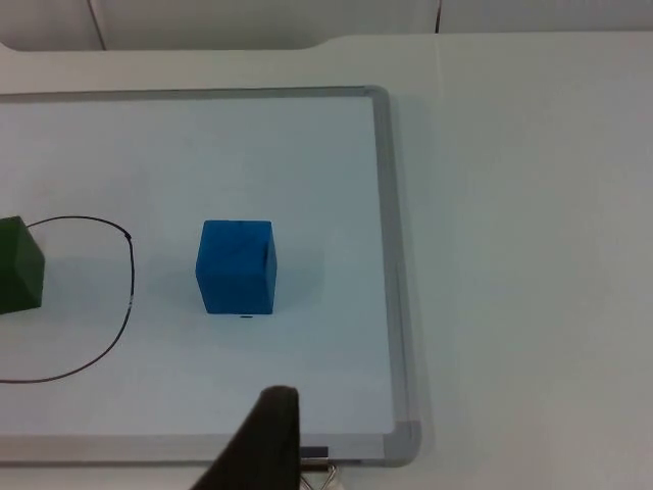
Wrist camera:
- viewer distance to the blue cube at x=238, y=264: 41.4 centimetres
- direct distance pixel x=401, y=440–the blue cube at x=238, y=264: 15.4 centimetres
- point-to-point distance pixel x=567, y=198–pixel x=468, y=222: 8.8 centimetres
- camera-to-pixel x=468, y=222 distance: 50.7 centimetres
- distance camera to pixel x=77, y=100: 63.2 centimetres
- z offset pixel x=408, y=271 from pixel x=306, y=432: 8.7 centimetres
